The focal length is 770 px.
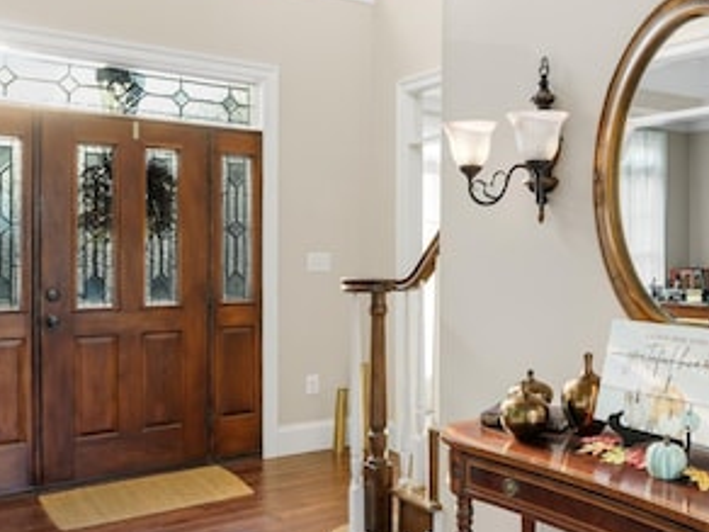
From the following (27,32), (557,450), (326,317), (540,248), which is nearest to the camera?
(557,450)

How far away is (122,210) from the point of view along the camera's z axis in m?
4.63

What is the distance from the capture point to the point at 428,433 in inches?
120

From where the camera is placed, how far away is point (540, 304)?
246cm

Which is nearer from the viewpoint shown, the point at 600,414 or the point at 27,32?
the point at 600,414

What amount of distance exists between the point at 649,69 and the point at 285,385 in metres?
3.53

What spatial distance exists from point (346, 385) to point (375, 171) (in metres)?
1.44

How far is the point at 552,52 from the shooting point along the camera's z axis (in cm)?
241

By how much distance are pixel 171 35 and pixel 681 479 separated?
398 cm

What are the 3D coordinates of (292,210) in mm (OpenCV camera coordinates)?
(-376, -360, 5090)

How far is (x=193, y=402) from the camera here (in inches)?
192

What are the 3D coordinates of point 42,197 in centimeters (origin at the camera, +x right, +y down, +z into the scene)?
(-163, -37, 444)

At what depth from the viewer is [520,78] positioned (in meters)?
2.54

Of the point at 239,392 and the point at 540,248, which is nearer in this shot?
the point at 540,248

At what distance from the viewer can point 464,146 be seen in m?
2.55

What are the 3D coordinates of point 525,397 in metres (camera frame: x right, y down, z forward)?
(0.47, 0.36, 2.07)

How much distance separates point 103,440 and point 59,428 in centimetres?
24

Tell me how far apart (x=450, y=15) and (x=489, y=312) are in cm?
112

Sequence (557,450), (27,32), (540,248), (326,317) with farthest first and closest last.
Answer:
(326,317)
(27,32)
(540,248)
(557,450)

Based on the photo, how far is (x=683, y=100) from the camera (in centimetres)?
195

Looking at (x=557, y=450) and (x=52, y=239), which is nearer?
(x=557, y=450)

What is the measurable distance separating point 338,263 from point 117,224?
1398mm

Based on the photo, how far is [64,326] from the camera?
449 centimetres
